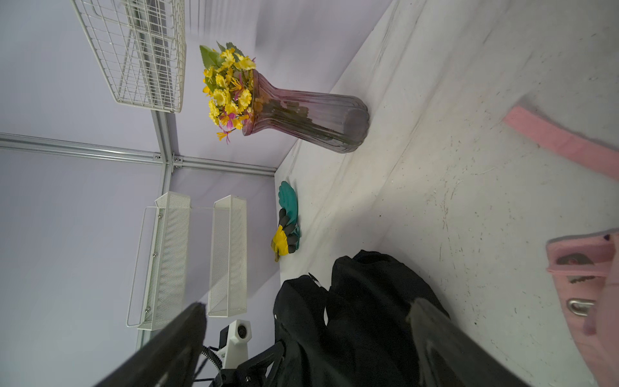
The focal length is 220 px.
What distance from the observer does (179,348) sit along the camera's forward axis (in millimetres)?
77

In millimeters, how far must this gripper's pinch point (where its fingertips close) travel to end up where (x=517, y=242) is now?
231

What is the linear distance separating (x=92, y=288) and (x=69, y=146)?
0.399m

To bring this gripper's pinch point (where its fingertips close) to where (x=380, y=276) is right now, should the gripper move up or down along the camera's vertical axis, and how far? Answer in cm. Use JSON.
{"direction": "down", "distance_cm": 5.8}

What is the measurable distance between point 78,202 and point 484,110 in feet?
3.168

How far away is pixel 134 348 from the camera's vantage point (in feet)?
1.947

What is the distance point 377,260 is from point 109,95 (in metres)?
0.690

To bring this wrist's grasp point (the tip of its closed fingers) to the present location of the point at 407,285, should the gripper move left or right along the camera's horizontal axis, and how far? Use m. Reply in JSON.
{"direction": "right", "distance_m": 0.126}

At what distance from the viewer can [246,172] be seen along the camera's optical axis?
0.894 metres

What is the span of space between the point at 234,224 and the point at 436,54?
2.020 ft

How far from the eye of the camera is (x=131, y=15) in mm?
348

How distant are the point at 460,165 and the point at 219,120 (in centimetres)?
34.5

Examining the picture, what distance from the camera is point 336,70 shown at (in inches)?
20.54

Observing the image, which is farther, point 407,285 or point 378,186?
point 378,186

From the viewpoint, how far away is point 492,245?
22.4 cm

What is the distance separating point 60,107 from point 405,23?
0.798 metres

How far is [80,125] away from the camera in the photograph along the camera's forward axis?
0.598 metres

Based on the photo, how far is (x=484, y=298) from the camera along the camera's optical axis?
227 mm

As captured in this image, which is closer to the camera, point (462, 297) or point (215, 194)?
point (462, 297)

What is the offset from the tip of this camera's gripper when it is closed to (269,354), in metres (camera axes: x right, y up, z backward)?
(-0.053, -0.168, -0.213)

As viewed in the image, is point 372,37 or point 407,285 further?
point 372,37

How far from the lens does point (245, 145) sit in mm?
778

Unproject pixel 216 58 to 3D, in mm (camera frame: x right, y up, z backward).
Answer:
(-134, 183, -324)

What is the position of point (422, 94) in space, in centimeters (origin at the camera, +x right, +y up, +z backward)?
(16.6, 12.6, -30.8)

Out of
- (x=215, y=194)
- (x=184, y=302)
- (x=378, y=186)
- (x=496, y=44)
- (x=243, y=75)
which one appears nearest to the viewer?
(x=496, y=44)

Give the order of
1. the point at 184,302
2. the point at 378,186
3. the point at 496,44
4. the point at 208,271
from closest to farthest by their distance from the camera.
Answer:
1. the point at 496,44
2. the point at 378,186
3. the point at 184,302
4. the point at 208,271

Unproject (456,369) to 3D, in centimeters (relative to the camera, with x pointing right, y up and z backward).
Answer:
(4.7, -5.2, -6.8)
